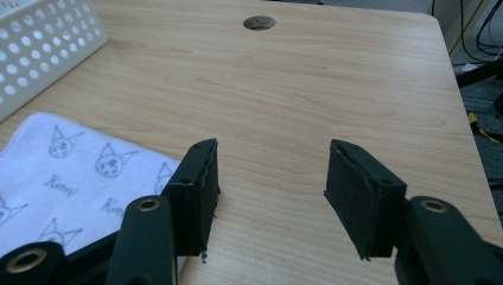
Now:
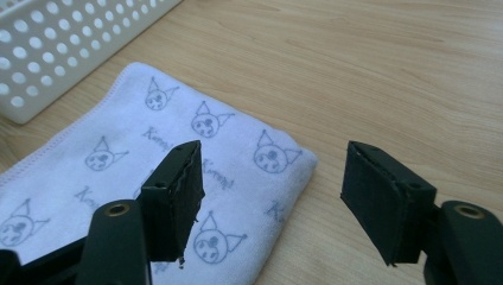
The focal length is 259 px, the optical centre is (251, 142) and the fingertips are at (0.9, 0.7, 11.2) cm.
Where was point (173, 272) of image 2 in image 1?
out of view
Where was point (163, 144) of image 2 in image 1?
[67, 190]
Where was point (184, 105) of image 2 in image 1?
[88, 149]
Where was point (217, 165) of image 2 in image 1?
[120, 202]
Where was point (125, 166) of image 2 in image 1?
[23, 220]
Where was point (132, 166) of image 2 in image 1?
[31, 219]
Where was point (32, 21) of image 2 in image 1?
out of view
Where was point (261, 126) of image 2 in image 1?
[162, 159]
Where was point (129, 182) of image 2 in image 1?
[27, 235]
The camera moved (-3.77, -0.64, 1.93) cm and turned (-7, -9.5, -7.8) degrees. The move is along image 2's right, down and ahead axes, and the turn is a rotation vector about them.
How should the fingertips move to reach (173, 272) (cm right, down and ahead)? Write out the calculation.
In image 1: out of view, so can't triangulate
Depth ~ 13.2 cm
Right of the camera = (x - centre x) * depth / focal length = (173 - 251) * 13.2 / 259 = -4.0 cm
Down from the camera = (y - centre y) * depth / focal length = (272 - 142) * 13.2 / 259 = 6.6 cm
Offset = (right, down, depth) - fingertips = (-4.0, 6.6, 13.2) - (0.9, 0.7, 11.2) = (-4.9, 5.9, 2.0) cm
Between the fingers? no
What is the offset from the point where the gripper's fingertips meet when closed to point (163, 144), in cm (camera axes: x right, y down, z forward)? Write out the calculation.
In image 1: (67, 190)
Lens distortion: small
Without the rotation = (67, 190) rotated by (7, 9.5, 7.8) degrees = (124, 135)
Shift in x = 124 - 163 = -39 px
Pixels from centre = 124 - 251 = -127 px
Depth = (focal length * move right - pixels from centre * move ahead) / shift = (259 * (-3.77) - (-127) * 1.93) / (-39) = (-976.43 - (-245.11)) / (-39) = -731.32 / (-39) = 18.8 cm
Right of the camera = (x - centre x) * depth / focal length = (163 - 251) * 18.8 / 259 = -6.4 cm
Down from the camera = (y - centre y) * depth / focal length = (144 - 142) * 18.8 / 259 = 0.1 cm
Offset = (right, down, depth) - fingertips = (-6.4, 0.1, 18.8) - (0.9, 0.7, 11.2) = (-7.3, -0.6, 7.6) cm
Between the fingers? no
